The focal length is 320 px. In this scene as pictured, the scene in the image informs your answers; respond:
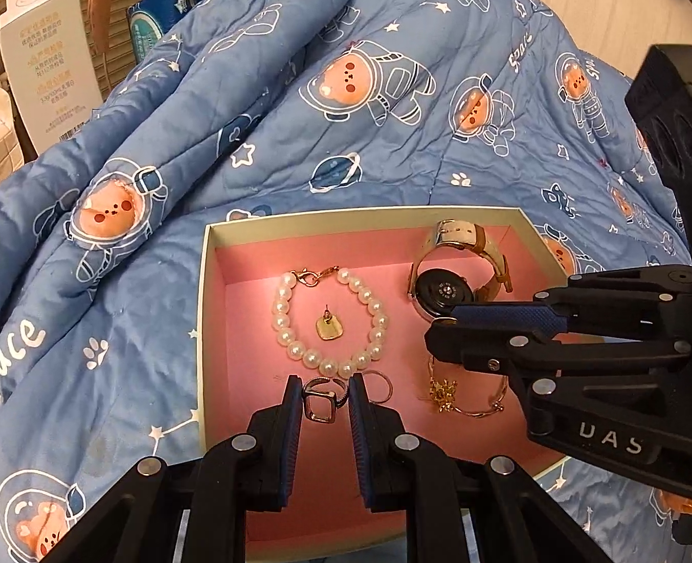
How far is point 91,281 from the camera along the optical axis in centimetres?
14.2

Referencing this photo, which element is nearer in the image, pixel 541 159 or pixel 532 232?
pixel 532 232

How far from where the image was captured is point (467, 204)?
0.840 feet

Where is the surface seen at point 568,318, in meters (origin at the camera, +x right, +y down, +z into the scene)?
(0.097, 0.014, 0.111)

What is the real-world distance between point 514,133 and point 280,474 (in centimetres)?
38.6

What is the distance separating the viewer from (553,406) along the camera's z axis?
0.210ft

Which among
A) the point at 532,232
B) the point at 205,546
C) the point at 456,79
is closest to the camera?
the point at 205,546

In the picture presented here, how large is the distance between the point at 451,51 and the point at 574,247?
215 millimetres

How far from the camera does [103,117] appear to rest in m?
0.161

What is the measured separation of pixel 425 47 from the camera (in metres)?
0.207

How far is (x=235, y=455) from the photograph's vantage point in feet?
0.221

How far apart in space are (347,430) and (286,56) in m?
0.263

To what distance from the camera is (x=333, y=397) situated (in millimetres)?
138

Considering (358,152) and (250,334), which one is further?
(358,152)

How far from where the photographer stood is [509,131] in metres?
0.298

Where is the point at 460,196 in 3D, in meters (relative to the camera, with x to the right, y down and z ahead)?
(0.103, -0.076, 0.261)

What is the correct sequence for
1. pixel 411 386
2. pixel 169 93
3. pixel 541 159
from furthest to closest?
pixel 541 159
pixel 169 93
pixel 411 386

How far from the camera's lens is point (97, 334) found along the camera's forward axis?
5.54 inches

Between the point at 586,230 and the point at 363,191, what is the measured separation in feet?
0.828

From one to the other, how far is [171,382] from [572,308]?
0.194 meters

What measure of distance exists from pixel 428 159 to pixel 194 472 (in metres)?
0.294

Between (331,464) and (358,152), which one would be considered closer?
(331,464)

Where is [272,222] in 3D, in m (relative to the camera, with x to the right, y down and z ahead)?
(-0.037, -0.031, 0.157)
